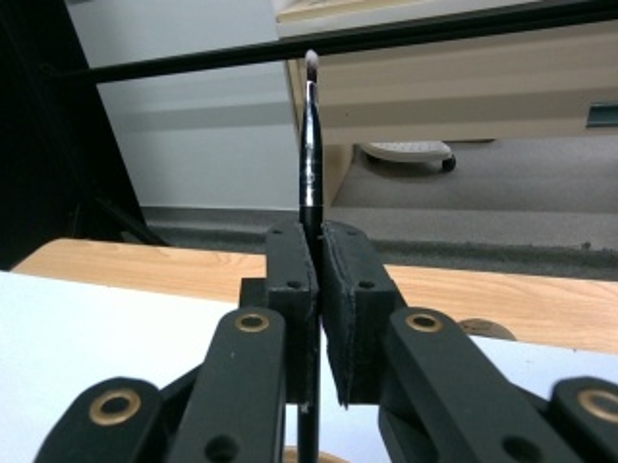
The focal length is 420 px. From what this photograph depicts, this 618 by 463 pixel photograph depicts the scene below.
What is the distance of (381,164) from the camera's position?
1.97m

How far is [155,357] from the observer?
0.33 meters

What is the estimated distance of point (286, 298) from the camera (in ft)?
0.26

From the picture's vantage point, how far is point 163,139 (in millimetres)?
1542

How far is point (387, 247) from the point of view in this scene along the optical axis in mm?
1446

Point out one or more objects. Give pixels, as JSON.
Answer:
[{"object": "thin black brush", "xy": [309, 145]}]

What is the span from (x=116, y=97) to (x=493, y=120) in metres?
1.28

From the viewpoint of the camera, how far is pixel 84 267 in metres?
0.49

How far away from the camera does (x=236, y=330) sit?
6.9cm

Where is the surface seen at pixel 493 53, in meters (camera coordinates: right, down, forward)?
(0.485, -0.474, 1.149)

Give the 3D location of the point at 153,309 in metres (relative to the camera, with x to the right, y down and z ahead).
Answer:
(-0.144, 0.072, 0.378)

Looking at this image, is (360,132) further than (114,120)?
No

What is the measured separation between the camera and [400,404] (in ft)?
0.24

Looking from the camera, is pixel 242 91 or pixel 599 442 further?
pixel 242 91

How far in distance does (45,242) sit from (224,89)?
828 mm

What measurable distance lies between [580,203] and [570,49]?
606 mm

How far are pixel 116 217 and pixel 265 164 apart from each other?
1.890ft

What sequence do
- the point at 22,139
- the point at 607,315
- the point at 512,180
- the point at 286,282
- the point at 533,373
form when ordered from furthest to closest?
the point at 512,180, the point at 22,139, the point at 607,315, the point at 533,373, the point at 286,282
